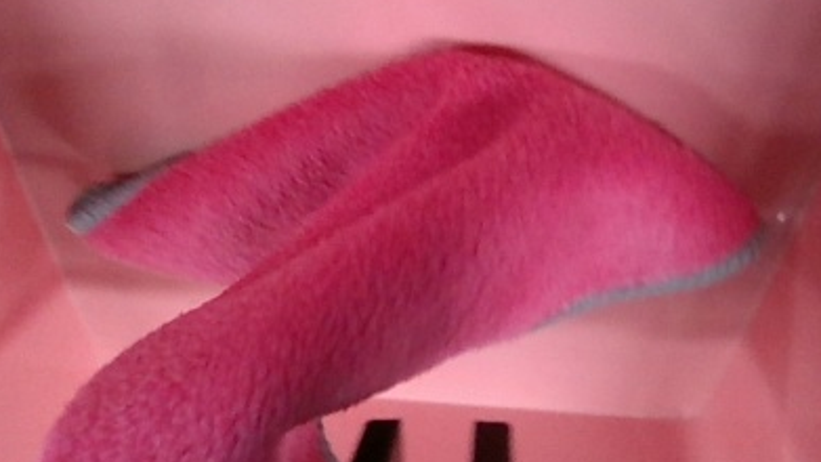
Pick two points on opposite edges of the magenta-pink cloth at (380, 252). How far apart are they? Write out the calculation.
Actual size ≈ 13.9 cm
Edge pixels: (49, 436), (633, 112)
Size in the image = √((633 − 49)² + (436 − 112)²) = 668 px
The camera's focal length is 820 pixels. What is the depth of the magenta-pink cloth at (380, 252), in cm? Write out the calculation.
Distance from the camera = focal length × actual size ÷ size in the image = 820 × 13.9 ÷ 668 = 17.1 cm
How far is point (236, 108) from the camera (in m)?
0.20
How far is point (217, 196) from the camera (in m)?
0.20
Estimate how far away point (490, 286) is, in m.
0.18
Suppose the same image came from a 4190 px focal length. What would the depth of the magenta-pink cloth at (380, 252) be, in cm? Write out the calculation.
Distance from the camera = focal length × actual size ÷ size in the image = 4190 × 13.9 ÷ 668 = 87.2 cm
